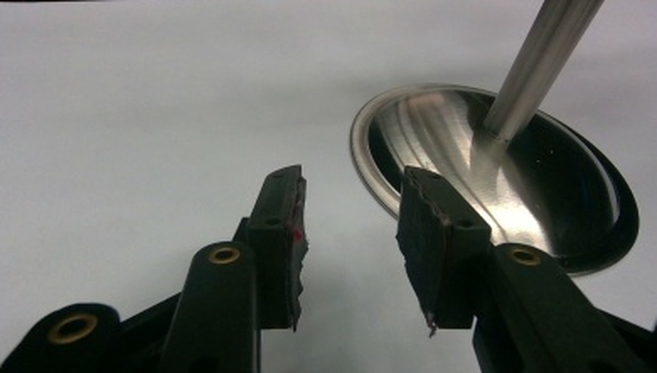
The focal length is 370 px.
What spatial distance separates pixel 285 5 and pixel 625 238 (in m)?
0.302

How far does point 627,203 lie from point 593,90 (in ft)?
0.438

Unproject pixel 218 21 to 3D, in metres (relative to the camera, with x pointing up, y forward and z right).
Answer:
(0.132, 0.290, -0.089)

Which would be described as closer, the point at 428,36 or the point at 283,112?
the point at 283,112

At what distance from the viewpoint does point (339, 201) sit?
168 mm

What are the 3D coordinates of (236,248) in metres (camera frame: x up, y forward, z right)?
(-0.012, 0.072, -0.018)

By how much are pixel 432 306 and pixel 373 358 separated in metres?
0.051

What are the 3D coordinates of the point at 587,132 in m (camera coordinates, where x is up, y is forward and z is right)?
(0.034, 0.234, 0.163)

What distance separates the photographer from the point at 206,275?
6.5cm

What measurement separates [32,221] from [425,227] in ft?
0.496

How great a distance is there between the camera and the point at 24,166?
161 mm

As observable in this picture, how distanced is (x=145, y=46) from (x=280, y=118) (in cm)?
12.3

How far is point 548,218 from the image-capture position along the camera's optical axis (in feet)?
0.556

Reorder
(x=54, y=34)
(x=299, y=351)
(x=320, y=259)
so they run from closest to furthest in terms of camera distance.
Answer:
1. (x=299, y=351)
2. (x=320, y=259)
3. (x=54, y=34)

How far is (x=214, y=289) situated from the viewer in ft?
0.201

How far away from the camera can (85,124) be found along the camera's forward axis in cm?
18.6

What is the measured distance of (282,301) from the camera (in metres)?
0.077

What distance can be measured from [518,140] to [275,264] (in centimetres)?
18.0

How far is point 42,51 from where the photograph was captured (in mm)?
229

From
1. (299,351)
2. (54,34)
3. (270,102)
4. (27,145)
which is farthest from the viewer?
(54,34)

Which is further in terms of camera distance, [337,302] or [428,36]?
[428,36]

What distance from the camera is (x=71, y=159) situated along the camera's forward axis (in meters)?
0.167

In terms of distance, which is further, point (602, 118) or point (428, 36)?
point (428, 36)
